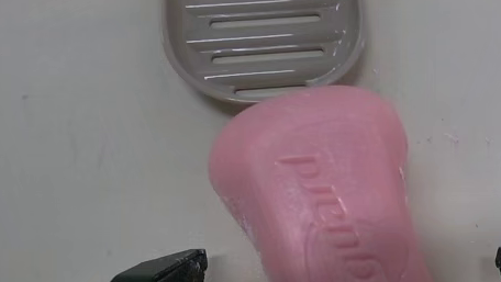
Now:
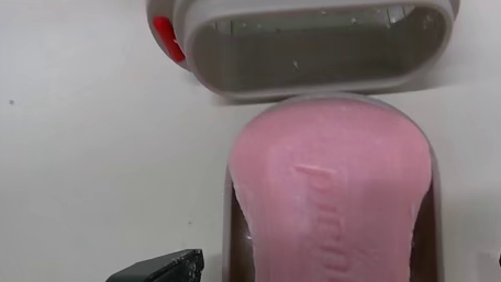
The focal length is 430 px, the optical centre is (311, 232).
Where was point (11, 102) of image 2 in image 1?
out of view
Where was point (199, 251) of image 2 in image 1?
on the gripper
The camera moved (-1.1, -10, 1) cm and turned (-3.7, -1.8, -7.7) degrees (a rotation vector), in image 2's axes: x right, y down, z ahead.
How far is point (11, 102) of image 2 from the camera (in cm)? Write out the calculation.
Match in image 1: out of view, so can't triangulate
Estimated depth ≈ 13.2 cm
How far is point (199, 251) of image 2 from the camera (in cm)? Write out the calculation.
Match in image 1: it moves with the camera, so can't triangulate
Estimated depth ≈ 10.1 cm
